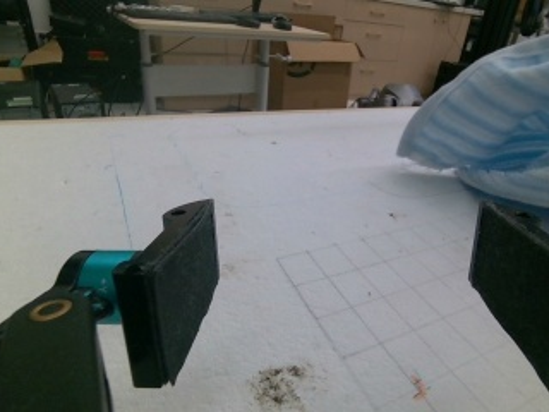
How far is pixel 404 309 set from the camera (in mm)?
181

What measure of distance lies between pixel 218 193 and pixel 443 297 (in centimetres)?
16.5

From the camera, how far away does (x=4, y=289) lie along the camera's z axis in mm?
182

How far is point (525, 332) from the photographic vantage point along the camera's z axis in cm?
7.5

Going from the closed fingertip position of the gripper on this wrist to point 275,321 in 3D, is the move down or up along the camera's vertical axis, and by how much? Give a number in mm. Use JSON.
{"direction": "down", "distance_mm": 46}

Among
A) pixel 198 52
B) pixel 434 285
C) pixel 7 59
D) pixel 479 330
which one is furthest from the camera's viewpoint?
pixel 7 59

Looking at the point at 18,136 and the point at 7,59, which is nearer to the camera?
the point at 18,136

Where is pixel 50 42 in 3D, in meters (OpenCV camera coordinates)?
(-1.188, -0.875, 2.091)

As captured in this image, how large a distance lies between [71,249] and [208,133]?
0.203m

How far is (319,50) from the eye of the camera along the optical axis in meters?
2.265

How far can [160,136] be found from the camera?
367 mm

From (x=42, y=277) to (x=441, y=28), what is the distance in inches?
120.79

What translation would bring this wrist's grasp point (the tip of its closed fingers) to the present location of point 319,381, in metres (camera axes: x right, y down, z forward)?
(-0.002, 0.062, 0.033)

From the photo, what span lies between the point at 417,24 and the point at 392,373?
2.907 metres

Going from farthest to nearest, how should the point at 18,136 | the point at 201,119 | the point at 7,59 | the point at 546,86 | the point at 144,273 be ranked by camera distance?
the point at 7,59, the point at 201,119, the point at 18,136, the point at 546,86, the point at 144,273

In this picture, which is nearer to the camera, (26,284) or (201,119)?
(26,284)

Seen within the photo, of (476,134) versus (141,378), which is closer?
(141,378)

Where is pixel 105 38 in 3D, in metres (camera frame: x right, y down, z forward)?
(-0.837, -0.835, 1.931)

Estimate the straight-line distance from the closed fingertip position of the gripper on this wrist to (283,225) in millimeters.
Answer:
130

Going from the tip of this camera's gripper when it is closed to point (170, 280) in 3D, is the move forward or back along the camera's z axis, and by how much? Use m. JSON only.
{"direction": "back", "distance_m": 0.039}

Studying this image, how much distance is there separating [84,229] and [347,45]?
95.83 inches

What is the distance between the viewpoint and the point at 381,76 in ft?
8.699

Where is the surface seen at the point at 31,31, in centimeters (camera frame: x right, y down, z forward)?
(-128.3, -92.7, 209.4)

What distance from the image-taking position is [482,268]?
0.093 meters

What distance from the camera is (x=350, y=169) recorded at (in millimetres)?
331

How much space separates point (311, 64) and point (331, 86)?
0.720ft

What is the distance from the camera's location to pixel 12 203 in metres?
0.248
